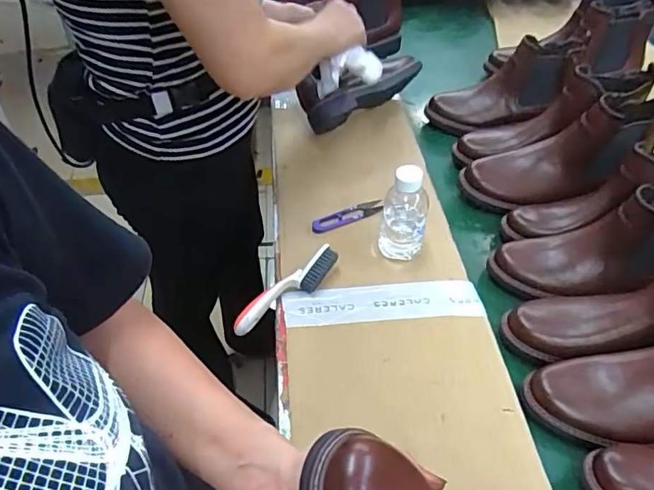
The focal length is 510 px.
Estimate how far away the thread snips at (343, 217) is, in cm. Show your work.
Edge pixels: (311, 229), (383, 204)
Real span parallel to the image plane ~ 11.6 cm
Span in the image = sqrt((383 - 311)**2 + (229 - 204)**2) = 76 px
Depth = focal length * real span / span in the image = 510 * 11.6 / 76 = 77.8 cm
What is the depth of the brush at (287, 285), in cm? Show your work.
Edge pixels: (235, 334), (337, 254)
Real span parallel to the image plane ~ 16.9 cm
Span in the image = sqrt((337 - 235)**2 + (334 - 254)**2) = 130 px
Depth = focal length * real span / span in the image = 510 * 16.9 / 130 = 66.3 cm
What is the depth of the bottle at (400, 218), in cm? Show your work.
Edge pixels: (411, 164), (397, 261)
Real span parallel to the image plane ~ 12.9 cm
Span in the image = sqrt((411 - 397)**2 + (261 - 164)**2) = 98 px
Depth = focal length * real span / span in the image = 510 * 12.9 / 98 = 67.1 cm
